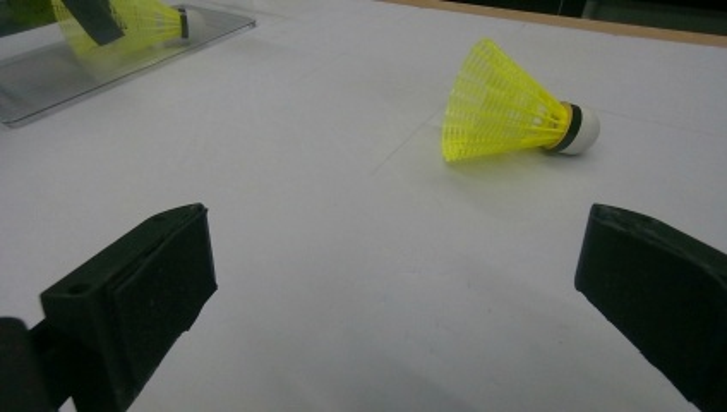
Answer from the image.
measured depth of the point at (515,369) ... 0.128 metres
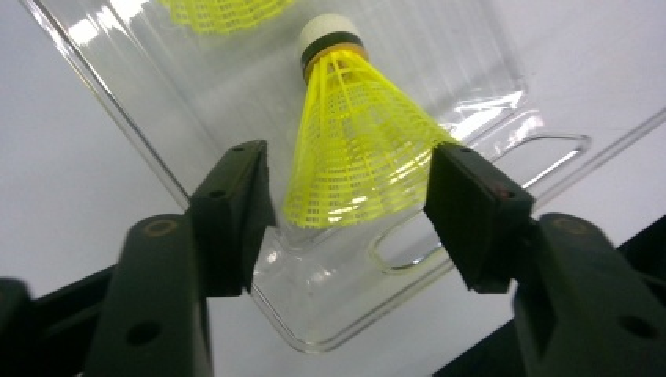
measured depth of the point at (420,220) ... 0.183 metres
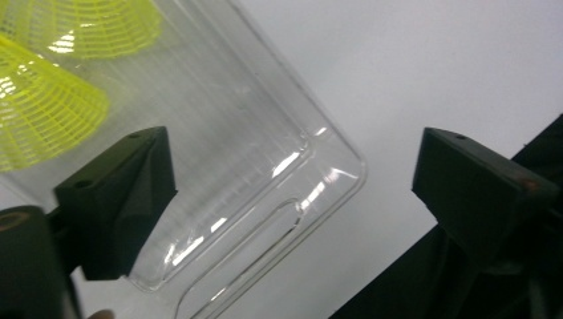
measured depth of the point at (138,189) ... 0.076 metres
